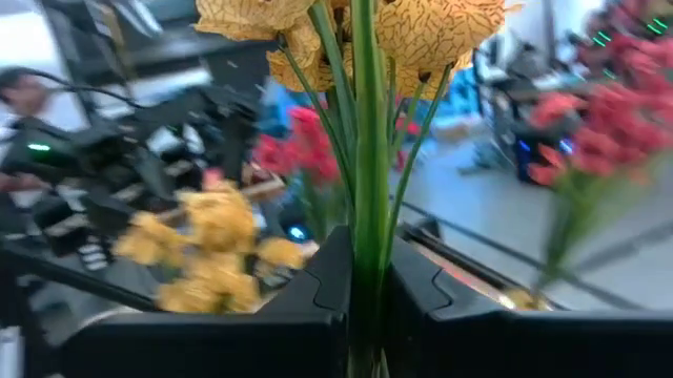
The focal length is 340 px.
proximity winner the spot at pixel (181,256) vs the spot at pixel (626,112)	The spot at pixel (181,256).
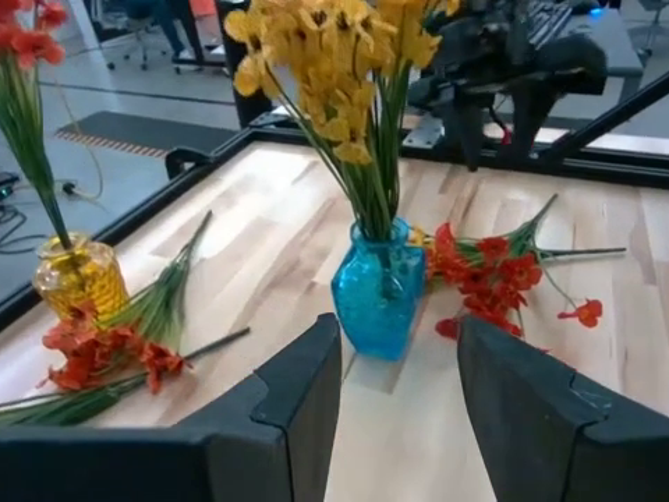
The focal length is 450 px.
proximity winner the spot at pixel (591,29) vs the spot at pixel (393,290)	The spot at pixel (393,290).
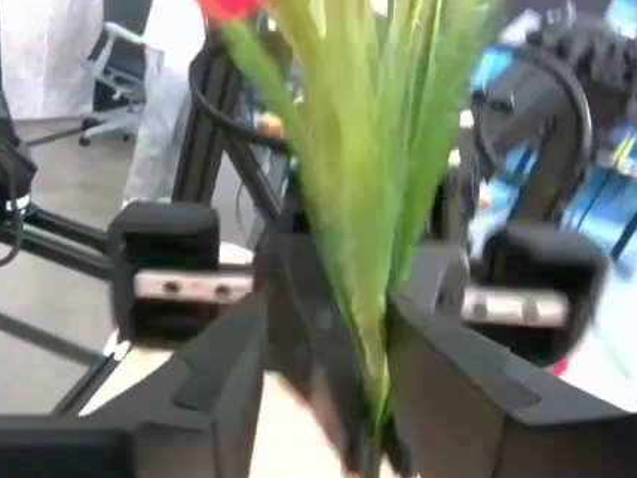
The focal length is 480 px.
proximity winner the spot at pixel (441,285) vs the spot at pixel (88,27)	The spot at pixel (441,285).
